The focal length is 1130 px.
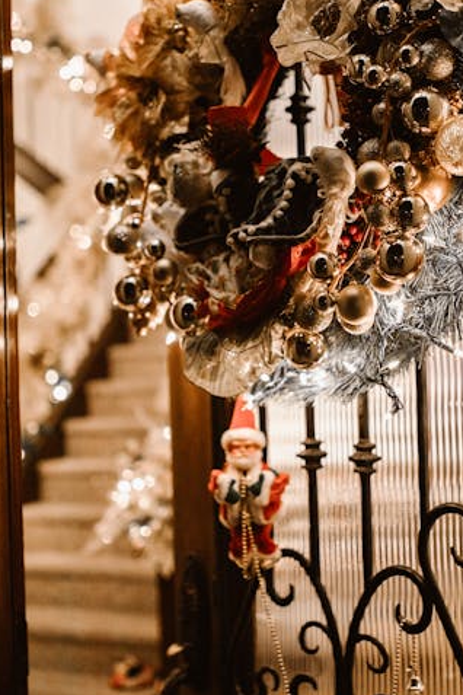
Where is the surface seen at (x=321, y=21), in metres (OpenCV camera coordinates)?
(0.11, -0.40, 1.37)

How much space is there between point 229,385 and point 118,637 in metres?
2.75

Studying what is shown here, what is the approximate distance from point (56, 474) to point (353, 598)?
3271 millimetres

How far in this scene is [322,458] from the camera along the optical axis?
1.73 meters

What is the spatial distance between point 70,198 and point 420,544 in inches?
169

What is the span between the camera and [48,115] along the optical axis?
222 inches

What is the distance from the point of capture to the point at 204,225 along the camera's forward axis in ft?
5.06

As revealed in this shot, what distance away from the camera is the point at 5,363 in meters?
1.66

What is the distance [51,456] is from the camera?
5040 mm

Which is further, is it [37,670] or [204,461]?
[37,670]

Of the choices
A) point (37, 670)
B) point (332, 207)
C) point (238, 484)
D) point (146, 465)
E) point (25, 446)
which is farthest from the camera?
point (25, 446)

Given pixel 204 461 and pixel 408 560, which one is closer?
pixel 408 560

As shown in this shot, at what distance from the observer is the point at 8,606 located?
1652mm

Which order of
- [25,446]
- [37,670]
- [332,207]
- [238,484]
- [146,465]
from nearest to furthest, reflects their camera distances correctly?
1. [332,207]
2. [238,484]
3. [146,465]
4. [37,670]
5. [25,446]

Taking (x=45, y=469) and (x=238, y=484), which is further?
(x=45, y=469)

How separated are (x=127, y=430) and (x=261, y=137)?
3281 mm

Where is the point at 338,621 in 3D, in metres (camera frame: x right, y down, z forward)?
(0.16, 0.41, 1.71)

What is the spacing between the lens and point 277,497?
1.71m

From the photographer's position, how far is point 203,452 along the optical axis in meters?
1.90

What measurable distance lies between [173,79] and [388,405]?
0.57 metres

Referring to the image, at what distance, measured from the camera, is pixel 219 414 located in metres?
1.87

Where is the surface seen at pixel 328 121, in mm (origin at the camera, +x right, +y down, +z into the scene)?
(145, -338, 1678)

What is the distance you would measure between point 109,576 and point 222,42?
2909mm
